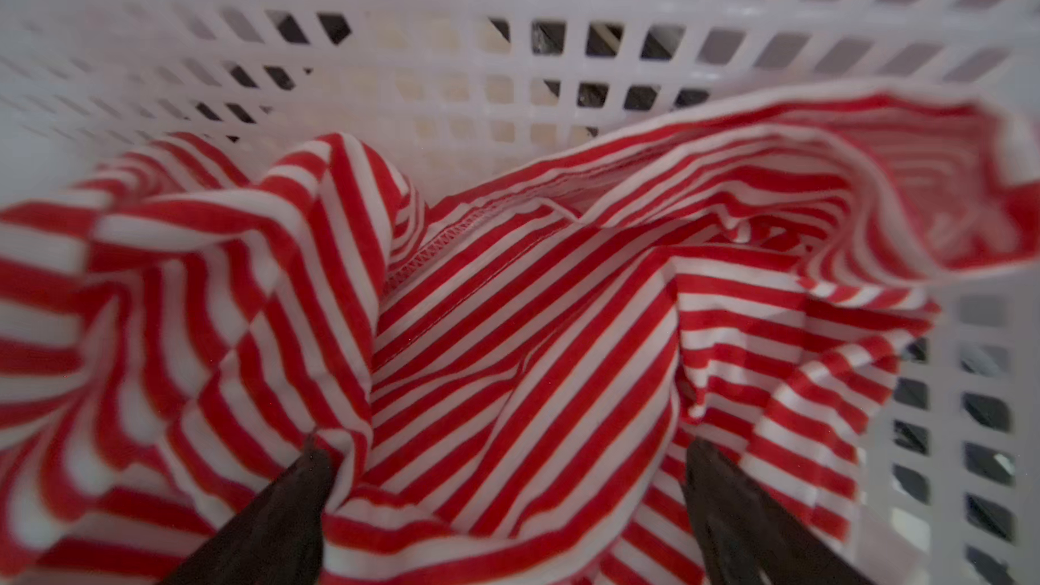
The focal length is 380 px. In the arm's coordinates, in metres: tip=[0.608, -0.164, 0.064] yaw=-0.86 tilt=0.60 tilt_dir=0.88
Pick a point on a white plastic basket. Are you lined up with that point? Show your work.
White plastic basket: at (125, 21)
Spot straight below the gripper: (508, 446)
Error right in the picture ≈ -0.090 m
Error up in the picture ≈ 0.102 m
Picture right, in the arm's axes = (cos(yaw), sin(yaw)) = (cos(-0.86), sin(-0.86)) = (0.652, -0.758)
Picture up, in the arm's axes = (-sin(yaw), cos(yaw)) = (0.758, 0.652)
Move = error right · picture right + error up · picture up = -0.090 · (0.652, -0.758) + 0.102 · (0.758, 0.652) = (0.019, 0.135) m
New position = tip + move = (0.608, -0.164) + (0.019, 0.135) = (0.627, -0.029) m
Distance to move = √(0.019² + 0.135²) = 0.136 m
Lined up (within 0.02 m)? 0.136 ≥ 0.02, so no
